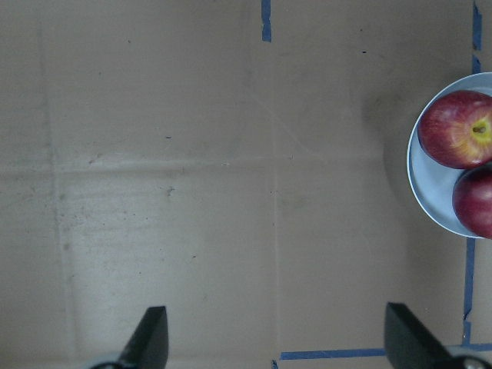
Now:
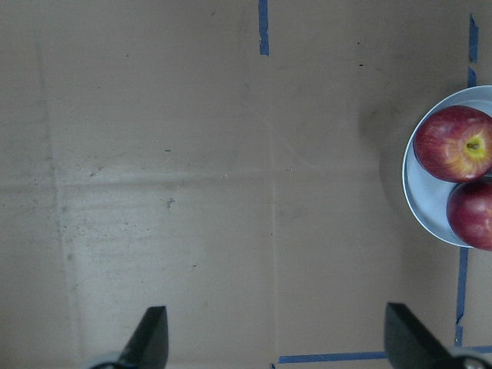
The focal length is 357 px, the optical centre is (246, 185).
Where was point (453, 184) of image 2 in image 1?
[459, 172]
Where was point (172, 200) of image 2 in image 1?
[172, 188]
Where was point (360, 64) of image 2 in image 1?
[363, 52]
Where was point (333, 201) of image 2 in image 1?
[336, 191]
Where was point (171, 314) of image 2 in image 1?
[169, 307]
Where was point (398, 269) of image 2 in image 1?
[403, 261]
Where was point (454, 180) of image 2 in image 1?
[460, 166]
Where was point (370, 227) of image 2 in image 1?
[374, 217]
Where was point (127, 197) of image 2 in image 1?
[126, 185]
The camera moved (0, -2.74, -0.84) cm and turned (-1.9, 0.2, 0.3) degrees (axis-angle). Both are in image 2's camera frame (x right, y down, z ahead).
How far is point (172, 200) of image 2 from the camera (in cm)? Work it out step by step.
Match in image 1: (172, 188)
Lens distortion: small
Corrected for the turn = (172, 188) rotated by (1.9, -0.2, -0.3) degrees = (171, 177)
Parallax in y = 177 - 200 = -23 px
Pixels from centre = 177 - 185 = -8 px
Depth = (focal length * move down - pixels from centre * move ahead) / parallax = (357 * (-2.74) - (-8) * (-0.84)) / (-23) = (-978.18 - 6.72) / (-23) = -984.9 / (-23) = 42.8 cm
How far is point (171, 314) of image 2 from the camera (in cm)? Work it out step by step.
Match in image 1: (169, 307)
Lens distortion: small
Corrected for the turn = (169, 307) rotated by (1.9, -0.2, -0.3) degrees = (169, 294)
Parallax in y = 294 - 314 = -20 px
Pixels from centre = 294 - 185 = 109 px
Depth = (focal length * move down - pixels from centre * move ahead) / parallax = (357 * (-2.74) - 109 * (-0.84)) / (-20) = (-978.18 - (-91.56)) / (-20) = -886.62 / (-20) = 44.3 cm
